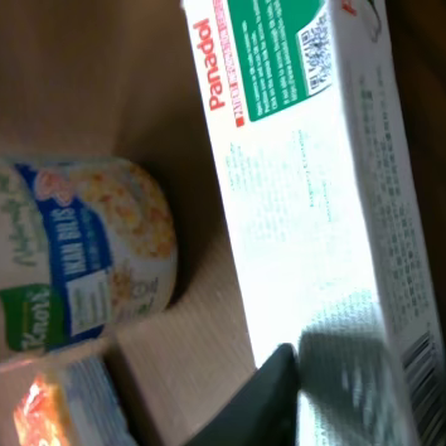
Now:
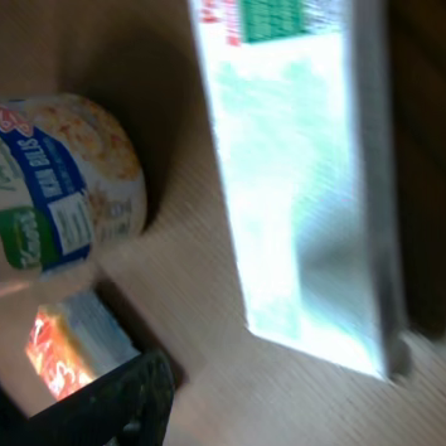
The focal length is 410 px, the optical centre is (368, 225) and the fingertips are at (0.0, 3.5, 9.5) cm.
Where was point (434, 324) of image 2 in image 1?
out of view
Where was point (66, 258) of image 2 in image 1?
[73, 339]
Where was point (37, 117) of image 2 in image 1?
[80, 184]
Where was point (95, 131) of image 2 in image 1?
[136, 203]
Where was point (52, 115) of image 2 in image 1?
[96, 182]
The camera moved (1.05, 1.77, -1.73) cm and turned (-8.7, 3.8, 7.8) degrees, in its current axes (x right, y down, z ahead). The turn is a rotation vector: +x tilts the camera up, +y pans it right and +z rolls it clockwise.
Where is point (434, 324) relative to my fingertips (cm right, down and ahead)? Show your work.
Same point in image 1: out of view, so can't triangulate
Estimated depth ≈ 12.6 cm
Right of the camera = (x - centre x) * depth / focal length = (434 - 368) * 12.6 / 410 = 2.0 cm
Down from the camera = (y - centre y) * depth / focal length = (324 - 225) * 12.6 / 410 = 3.0 cm
From the fingertips = (right, down, depth) - fingertips = (2.0, 3.0, 12.6) - (0.0, 3.5, 9.5) = (2.0, -0.5, 3.1) cm
Would the fingertips close on that exact spot? no
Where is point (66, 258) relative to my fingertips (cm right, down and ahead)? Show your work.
Same point in image 1: (73, 339)
Lens distortion: small
Corrected for the turn = (73, 339) rotated by (8.7, -3.8, -7.8) degrees = (57, 319)
Shift in y = 319 - 258 = 61 px
Pixels from centre = 319 - 225 = 94 px
Depth = (focal length * move down - pixels from centre * move ahead) / shift = (410 * 1.77 - 94 * (-1.73)) / 61 = (725.7 - (-162.62)) / 61 = 888.32 / 61 = 14.6 cm
Right of the camera = (x - centre x) * depth / focal length = (66 - 368) * 14.6 / 410 = -10.8 cm
Down from the camera = (y - centre y) * depth / focal length = (258 - 225) * 14.6 / 410 = 1.2 cm
From the fingertips = (right, down, depth) - fingertips = (-10.8, 1.2, 14.6) - (0.0, 3.5, 9.5) = (-10.8, -2.3, 5.1) cm
Would the fingertips close on that exact spot? no
